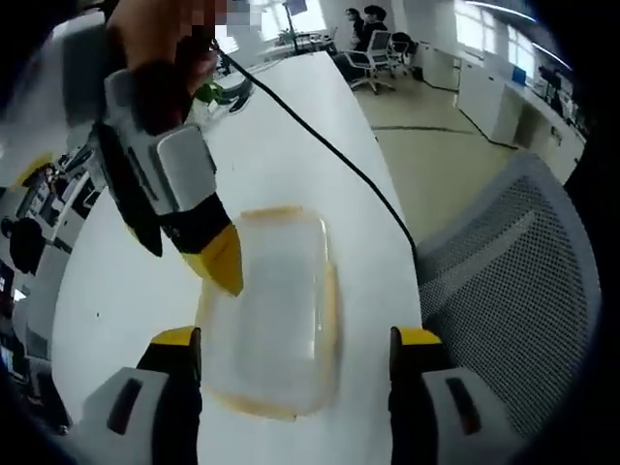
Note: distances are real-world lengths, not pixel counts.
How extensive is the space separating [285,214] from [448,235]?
0.707 feet

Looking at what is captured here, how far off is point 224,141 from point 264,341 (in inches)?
18.99

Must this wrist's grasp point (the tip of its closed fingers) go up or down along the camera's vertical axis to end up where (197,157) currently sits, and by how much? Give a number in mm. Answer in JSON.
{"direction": "up", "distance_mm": 78}

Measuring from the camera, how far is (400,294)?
201mm

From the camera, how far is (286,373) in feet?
0.590

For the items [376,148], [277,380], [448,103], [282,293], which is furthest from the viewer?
[448,103]

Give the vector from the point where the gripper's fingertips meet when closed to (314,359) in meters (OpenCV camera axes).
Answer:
(0.012, 0.079, 0.059)

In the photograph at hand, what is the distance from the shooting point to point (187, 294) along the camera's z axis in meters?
0.255

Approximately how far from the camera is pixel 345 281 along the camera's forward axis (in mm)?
224

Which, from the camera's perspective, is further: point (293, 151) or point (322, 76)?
point (322, 76)

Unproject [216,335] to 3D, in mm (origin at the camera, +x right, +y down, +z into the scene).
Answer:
(-109, 126, 215)

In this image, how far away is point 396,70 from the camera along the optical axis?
7.382 ft

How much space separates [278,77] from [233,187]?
2.482 feet

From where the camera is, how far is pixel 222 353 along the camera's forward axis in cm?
20.2

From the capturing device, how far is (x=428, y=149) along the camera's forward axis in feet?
4.423

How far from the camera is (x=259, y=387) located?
17.4 centimetres

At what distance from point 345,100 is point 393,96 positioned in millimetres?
2182

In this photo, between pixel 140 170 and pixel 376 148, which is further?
pixel 376 148

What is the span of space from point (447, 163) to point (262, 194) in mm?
1563

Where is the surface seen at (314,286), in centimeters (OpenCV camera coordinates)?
(1.1, 5.9, 22.8)

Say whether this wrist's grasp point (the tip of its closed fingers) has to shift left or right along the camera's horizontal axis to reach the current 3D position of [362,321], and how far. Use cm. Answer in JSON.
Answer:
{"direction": "right", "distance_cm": 6.3}

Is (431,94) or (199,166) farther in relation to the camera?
(431,94)

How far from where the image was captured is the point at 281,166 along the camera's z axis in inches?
14.01

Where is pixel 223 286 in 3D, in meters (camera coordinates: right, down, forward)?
(-0.041, 0.026, 0.095)

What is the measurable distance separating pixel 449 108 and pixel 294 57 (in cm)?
190.9

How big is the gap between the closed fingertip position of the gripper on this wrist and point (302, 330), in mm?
95

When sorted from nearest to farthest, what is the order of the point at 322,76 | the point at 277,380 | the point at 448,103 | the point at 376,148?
the point at 277,380 < the point at 376,148 < the point at 322,76 < the point at 448,103
